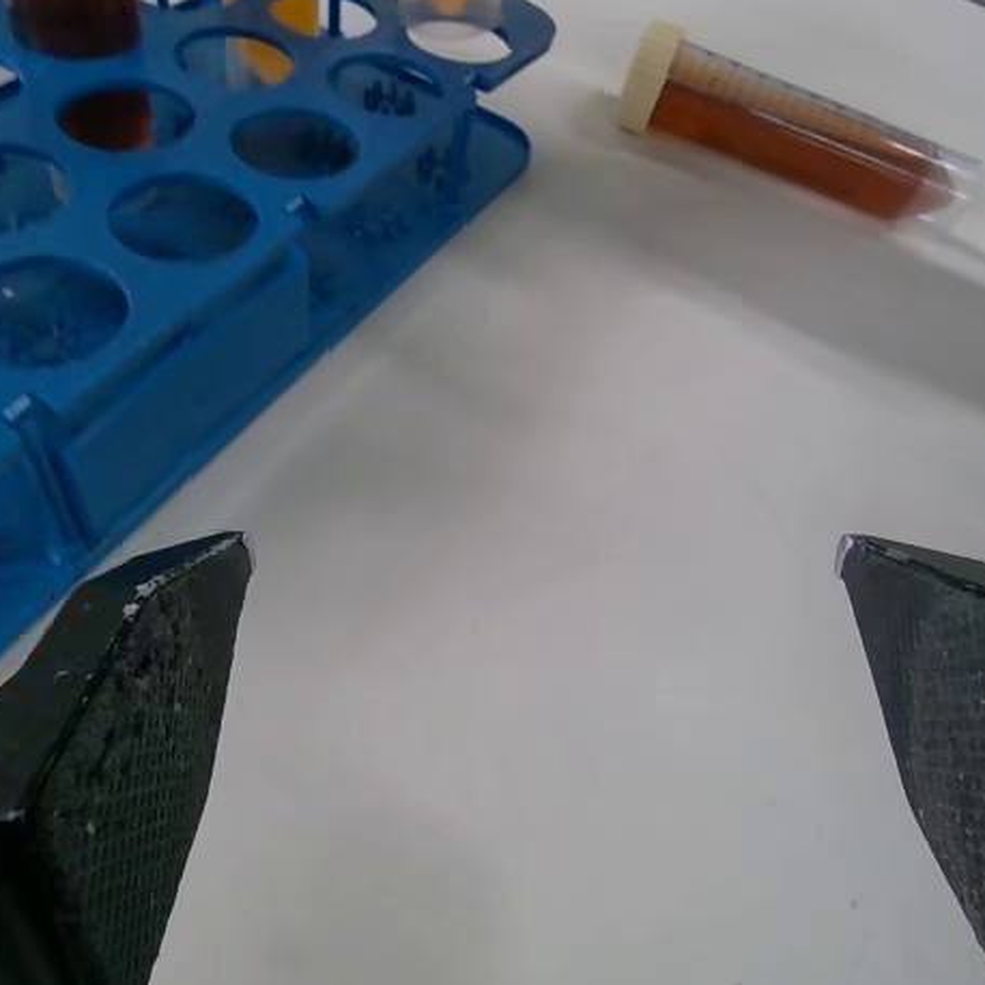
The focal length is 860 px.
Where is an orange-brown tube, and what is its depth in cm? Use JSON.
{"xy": [790, 132], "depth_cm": 27.5}
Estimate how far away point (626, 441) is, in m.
0.212
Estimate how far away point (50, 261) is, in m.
0.156
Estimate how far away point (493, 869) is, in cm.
14.8
